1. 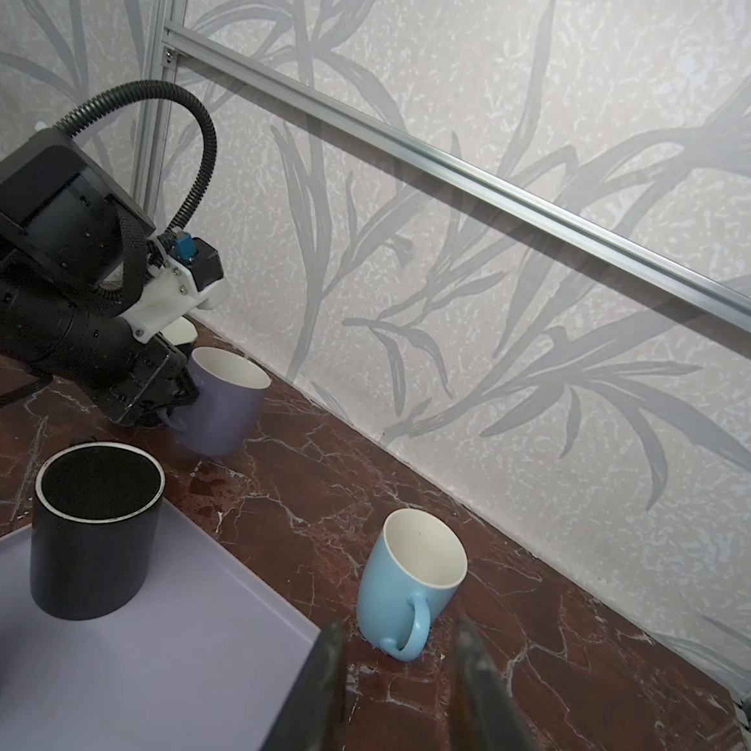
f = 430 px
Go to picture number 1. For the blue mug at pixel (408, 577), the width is 2.9 inches.
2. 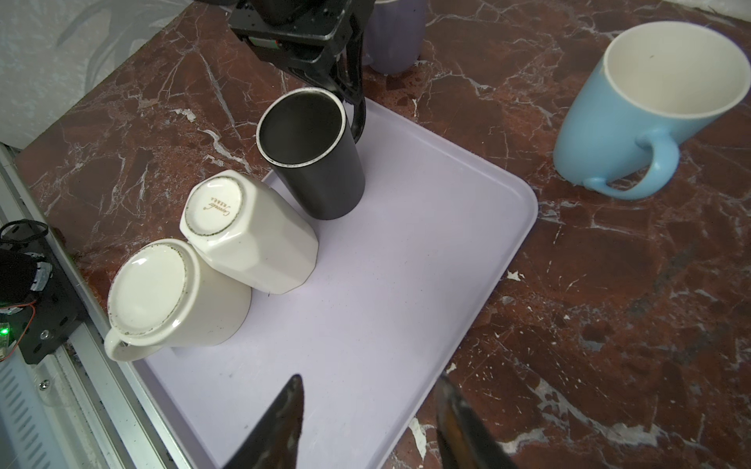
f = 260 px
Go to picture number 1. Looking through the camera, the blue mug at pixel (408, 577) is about 14.0 inches away.
